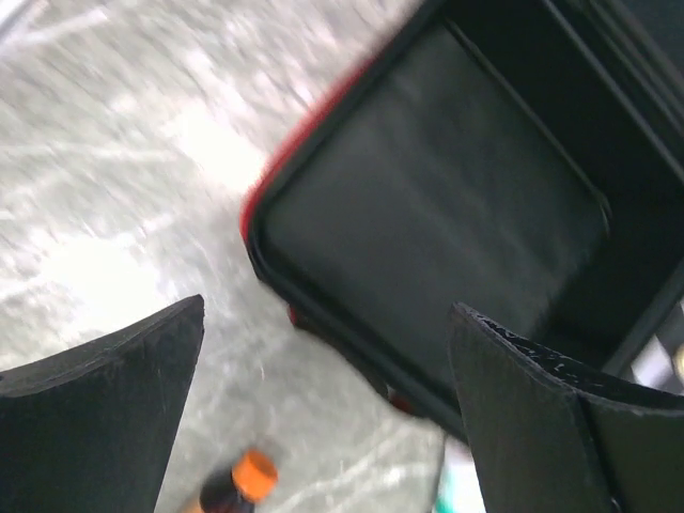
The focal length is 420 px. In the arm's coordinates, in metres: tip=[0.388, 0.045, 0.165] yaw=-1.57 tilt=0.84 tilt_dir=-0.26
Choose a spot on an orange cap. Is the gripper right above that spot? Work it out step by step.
Orange cap: at (254, 472)
Where the gripper would land: (291, 281)
Gap right in the picture ≈ -0.017 m
Gap up in the picture ≈ -0.134 m
Picture right, in the arm's axes = (cos(yaw), sin(yaw)) = (cos(-1.57), sin(-1.57)) = (0.001, -1.000)
Picture up, in the arm's axes = (-sin(yaw), cos(yaw)) = (1.000, 0.001)
Move = gap right × picture right + gap up × picture up = -0.017 × (0.001, -1.000) + (-0.134) × (1.000, 0.001) = (-0.134, 0.017) m
New position = tip + move = (0.388, 0.045) + (-0.134, 0.017) = (0.254, 0.062) m
Length of the move = √((-0.134)² + 0.017²) = 0.135 m
Lined up (within 0.02 m)? 0.135 ≥ 0.02, so no
